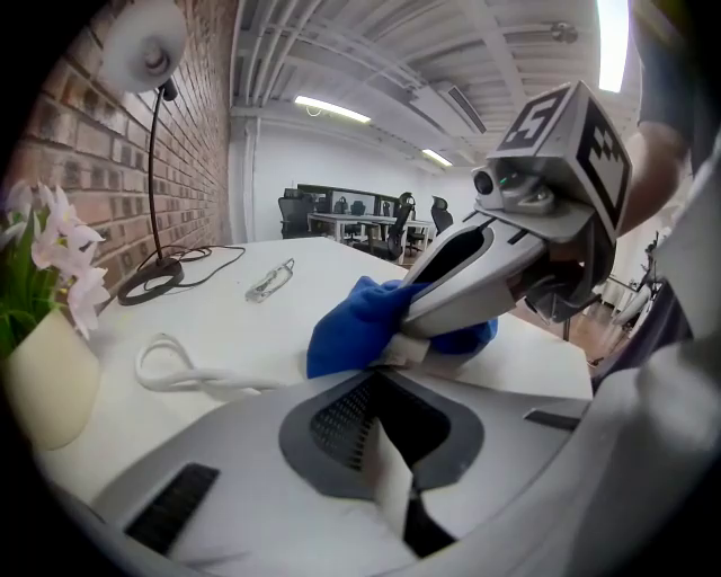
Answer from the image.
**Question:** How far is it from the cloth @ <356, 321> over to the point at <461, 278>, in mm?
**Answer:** roughly 68 millimetres

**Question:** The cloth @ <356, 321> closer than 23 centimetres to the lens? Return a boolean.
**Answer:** true

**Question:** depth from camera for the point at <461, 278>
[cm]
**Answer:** Around 9.0 centimetres.

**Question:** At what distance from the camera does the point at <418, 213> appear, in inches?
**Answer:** 188.1 inches.

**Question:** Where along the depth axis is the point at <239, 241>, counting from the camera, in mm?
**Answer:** It's about 2792 millimetres away.

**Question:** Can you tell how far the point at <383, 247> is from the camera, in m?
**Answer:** Roughly 1.979 metres from the viewpoint.

